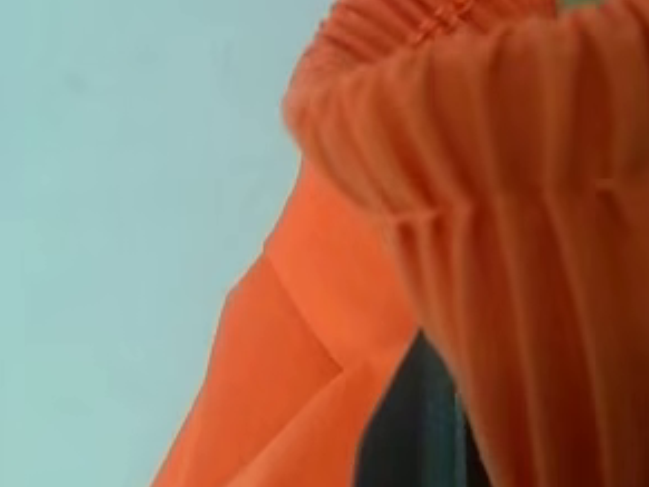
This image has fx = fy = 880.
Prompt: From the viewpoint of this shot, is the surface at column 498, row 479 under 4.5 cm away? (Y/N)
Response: N

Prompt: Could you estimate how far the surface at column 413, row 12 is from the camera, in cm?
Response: Roughly 7.8 cm

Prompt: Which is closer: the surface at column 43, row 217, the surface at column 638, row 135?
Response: The surface at column 638, row 135

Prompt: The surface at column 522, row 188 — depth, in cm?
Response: Roughly 5.9 cm

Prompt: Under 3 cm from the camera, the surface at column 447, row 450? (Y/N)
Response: N

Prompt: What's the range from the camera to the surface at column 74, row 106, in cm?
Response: Roughly 32.0 cm

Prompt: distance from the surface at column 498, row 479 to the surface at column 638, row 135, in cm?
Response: Roughly 2.5 cm

